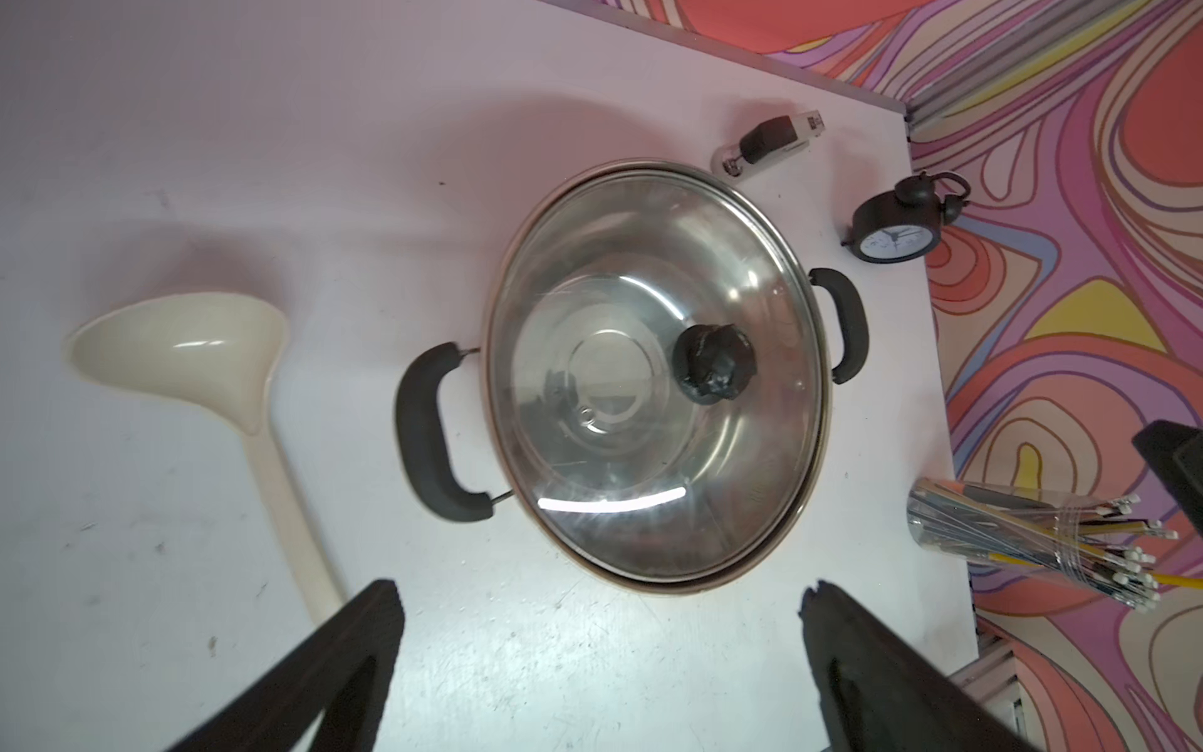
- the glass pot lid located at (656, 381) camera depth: 39.6 cm
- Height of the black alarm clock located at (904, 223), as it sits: 9.4 cm
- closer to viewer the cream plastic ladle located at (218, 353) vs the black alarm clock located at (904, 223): the cream plastic ladle
